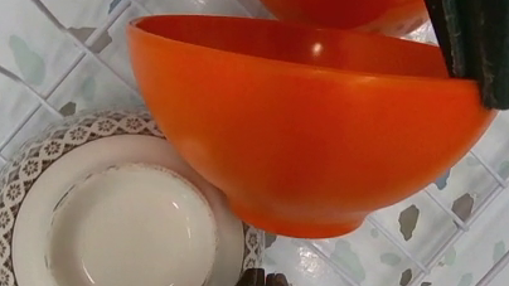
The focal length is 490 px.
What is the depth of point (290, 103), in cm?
10.7
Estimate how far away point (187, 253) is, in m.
0.158
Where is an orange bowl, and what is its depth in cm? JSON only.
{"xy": [319, 127], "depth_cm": 10.9}
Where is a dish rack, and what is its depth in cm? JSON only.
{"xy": [484, 280], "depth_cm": 27.8}
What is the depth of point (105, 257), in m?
0.153
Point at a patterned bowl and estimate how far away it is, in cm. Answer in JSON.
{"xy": [112, 248], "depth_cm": 15.4}
